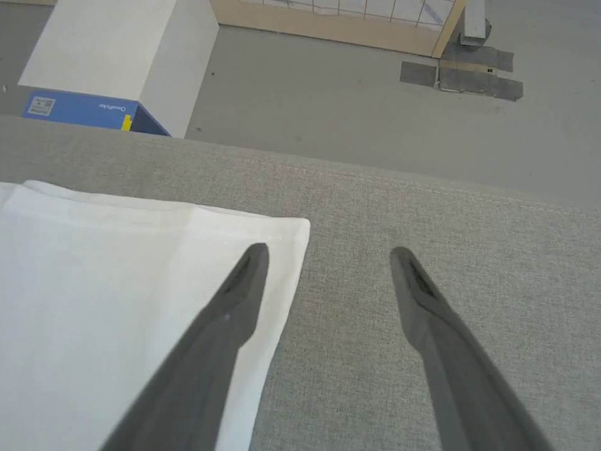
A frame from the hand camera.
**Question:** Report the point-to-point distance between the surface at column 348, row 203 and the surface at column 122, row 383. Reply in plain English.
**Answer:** approx 6.6 inches

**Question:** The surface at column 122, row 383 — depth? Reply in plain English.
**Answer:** Roughly 6.8 inches.

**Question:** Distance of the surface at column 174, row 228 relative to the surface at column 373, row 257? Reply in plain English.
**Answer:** Roughly 4.9 inches.

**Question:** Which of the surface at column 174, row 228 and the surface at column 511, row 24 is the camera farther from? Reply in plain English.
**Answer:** That's the surface at column 511, row 24.

